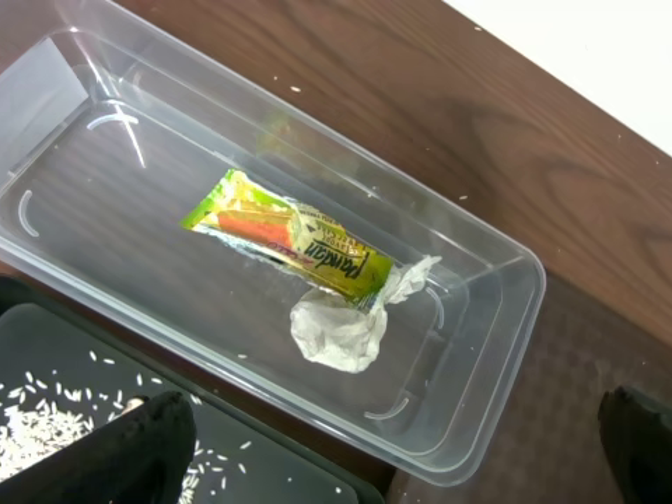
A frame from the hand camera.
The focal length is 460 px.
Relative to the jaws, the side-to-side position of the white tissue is 35 mm left.
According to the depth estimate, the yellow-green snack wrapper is 300 mm from the camera.
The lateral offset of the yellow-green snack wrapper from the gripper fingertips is 79 mm left.
